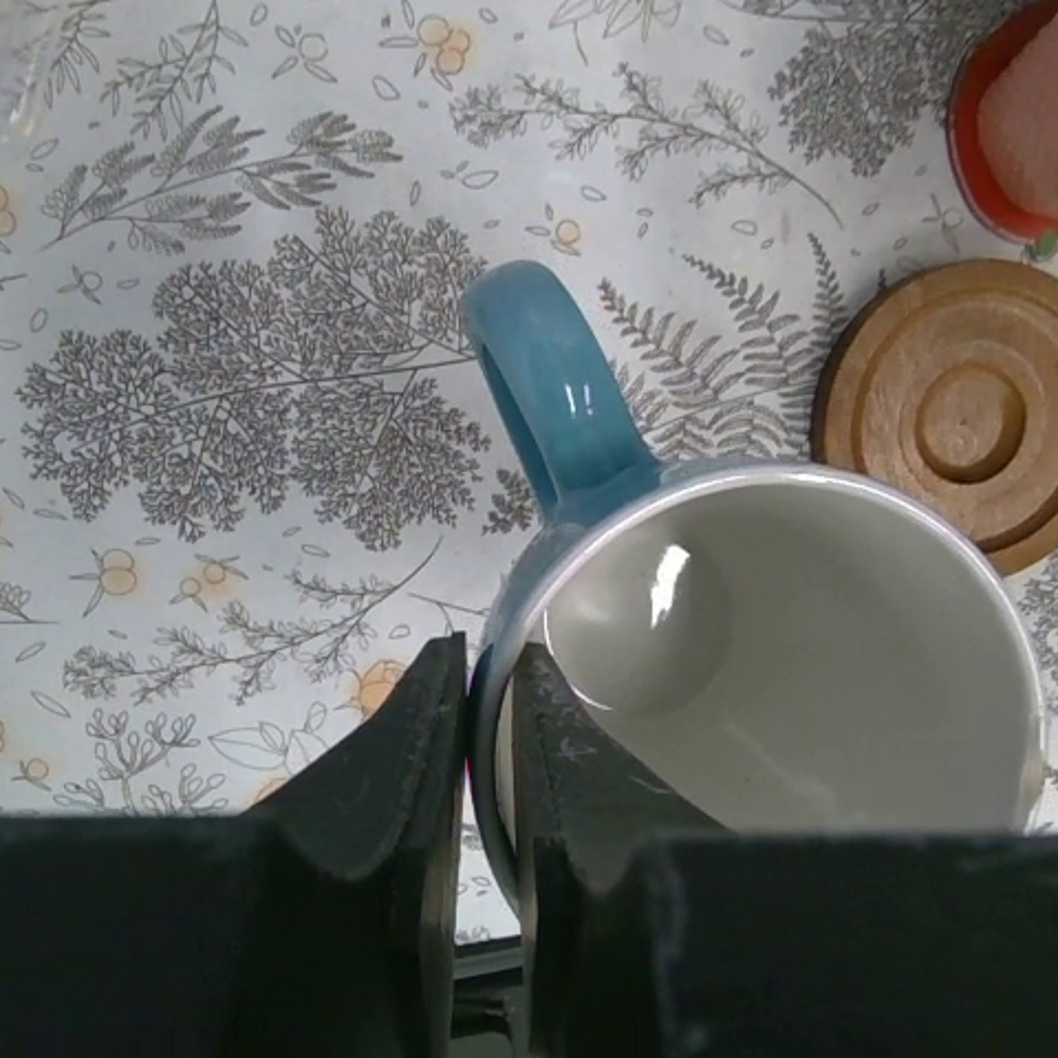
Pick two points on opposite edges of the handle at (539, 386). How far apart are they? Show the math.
Physical size ≈ 1.7 cm
Endpoints: (499, 405), (604, 358)
Size in the image = √((604 - 499)² + (405 - 358)²) = 115 px
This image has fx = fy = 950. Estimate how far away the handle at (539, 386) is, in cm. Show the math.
Depth = focal length · physical size / size in the image = 950 · 1.7 / 115 = 14.0 cm
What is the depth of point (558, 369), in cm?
13.8
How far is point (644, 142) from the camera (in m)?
0.30
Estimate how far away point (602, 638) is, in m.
0.19
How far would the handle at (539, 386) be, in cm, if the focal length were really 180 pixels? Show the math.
Depth = focal length · physical size / size in the image = 180 · 1.7 / 115 = 2.7 cm
